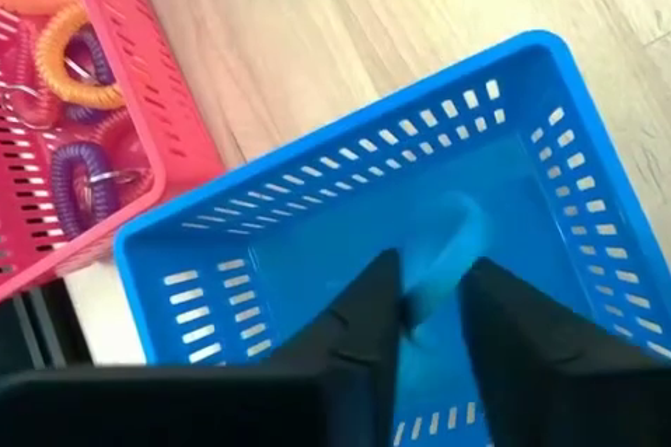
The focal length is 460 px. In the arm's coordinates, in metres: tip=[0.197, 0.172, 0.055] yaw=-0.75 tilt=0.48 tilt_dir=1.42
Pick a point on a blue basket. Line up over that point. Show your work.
Blue basket: pixel (338, 188)
Where the gripper would land: (469, 246)
Gap right in the image ≈ -0.047 m
Gap up in the image ≈ 0.021 m
Image right, in the arm's axes = (cos(yaw), sin(yaw)) = (cos(-0.75), sin(-0.75)) = (0.732, -0.682)
Image up, in the arm's axes = (-sin(yaw), cos(yaw)) = (0.682, 0.732)
Move = gap right * image right + gap up * image up = -0.047 * (0.732, -0.682) + 0.021 * (0.682, 0.732) = (-0.020, 0.047) m
Target = tip + move = (0.197, 0.172) + (-0.020, 0.047) = (0.177, 0.219) m
Length of the move = sqrt((-0.020)^2 + 0.047^2) = 0.051 m
Lined up to begin with (within 0.02 m)? 0.051 >= 0.02, so no
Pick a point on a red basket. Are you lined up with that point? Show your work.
Red basket: pixel (156, 125)
Where the gripper would land: (469, 246)
Gap right in the image ≈ -0.101 m
Gap up in the image ≈ 0.042 m
Image right, in the arm's axes = (cos(yaw), sin(yaw)) = (cos(-0.75), sin(-0.75)) = (0.732, -0.682)
Image up, in the arm's axes = (-sin(yaw), cos(yaw)) = (0.682, 0.732)
Move = gap right * image right + gap up * image up = -0.101 * (0.732, -0.682) + 0.042 * (0.682, 0.732) = (-0.045, 0.100) m
Target = tip + move = (0.197, 0.172) + (-0.045, 0.100) = (0.152, 0.272) m
Length of the move = sqrt((-0.045)^2 + 0.100^2) = 0.110 m
Lined up (within 0.02 m)? 0.110 >= 0.02, so no
